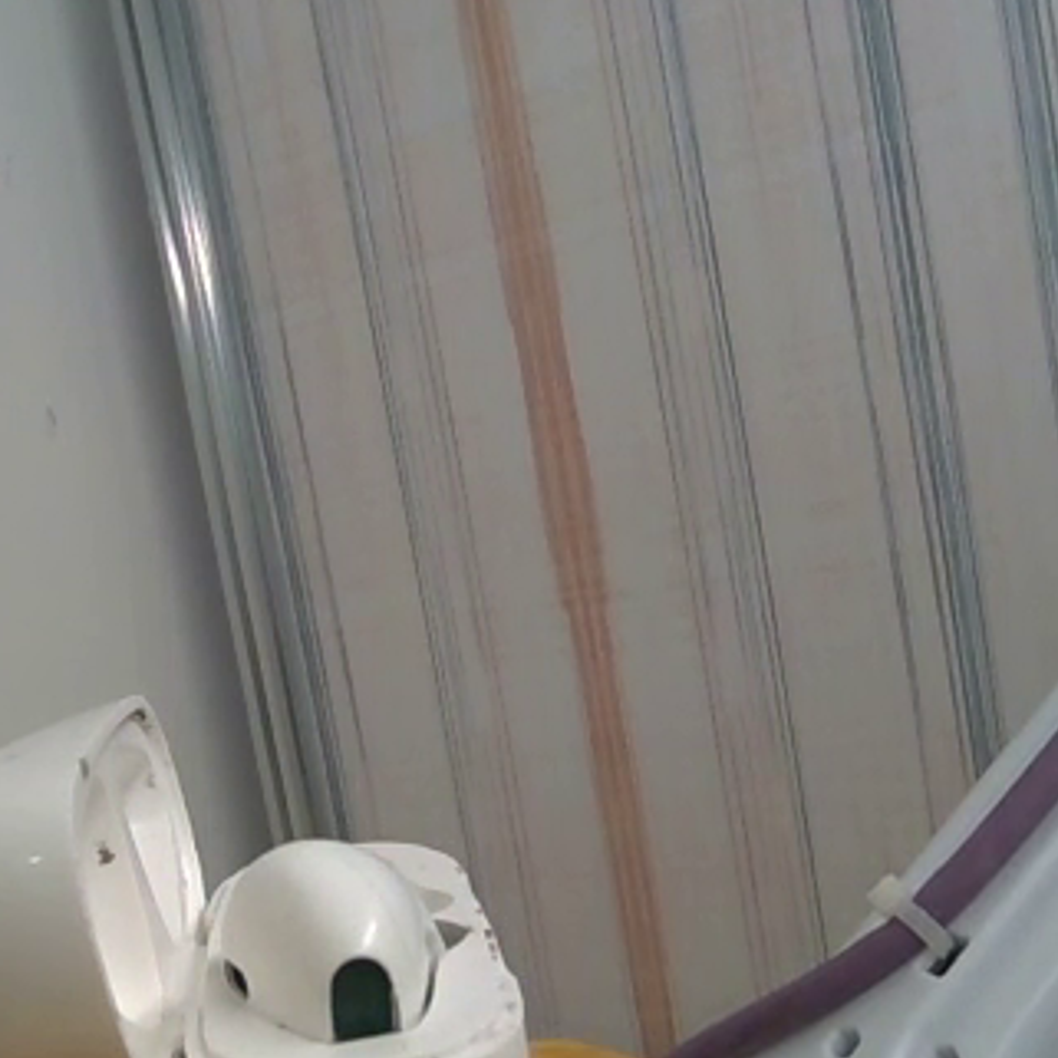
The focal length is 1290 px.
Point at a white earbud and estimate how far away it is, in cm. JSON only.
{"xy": [324, 937], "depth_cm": 7.2}
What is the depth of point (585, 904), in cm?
87.9
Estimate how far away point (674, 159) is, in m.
0.770
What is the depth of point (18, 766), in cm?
7.9
